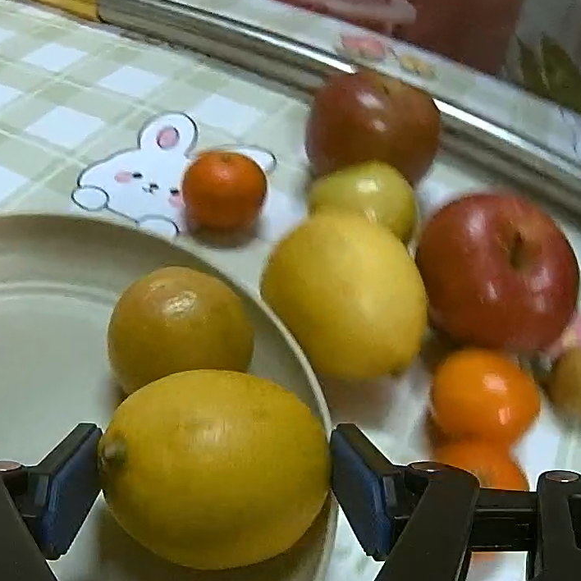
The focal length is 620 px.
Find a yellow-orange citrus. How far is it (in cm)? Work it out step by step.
Location: (180, 331)
Endpoints: (107, 338), (246, 311)
Span in pixels = sqrt((246 - 107)^2 + (338 - 311)^2) = 142 px
True span: about 4.4 cm
Distance from the camera = focal length * true span / span in pixels = 620 * 4.4 / 142 = 19.2 cm
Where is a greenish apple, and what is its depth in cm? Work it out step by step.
Location: (365, 198)
Endpoints: (318, 178), (418, 212)
Span in pixels = sqrt((418 - 318)^2 + (212 - 178)^2) = 106 px
True span: about 4.4 cm
Distance from the camera = focal length * true span / span in pixels = 620 * 4.4 / 106 = 25.7 cm
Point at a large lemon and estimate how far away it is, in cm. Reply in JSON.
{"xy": [215, 468], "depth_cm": 12.6}
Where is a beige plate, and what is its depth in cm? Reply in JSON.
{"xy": [49, 247], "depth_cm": 23.4}
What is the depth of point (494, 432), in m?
0.189
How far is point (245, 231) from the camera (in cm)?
27.8
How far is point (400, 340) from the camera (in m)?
0.197
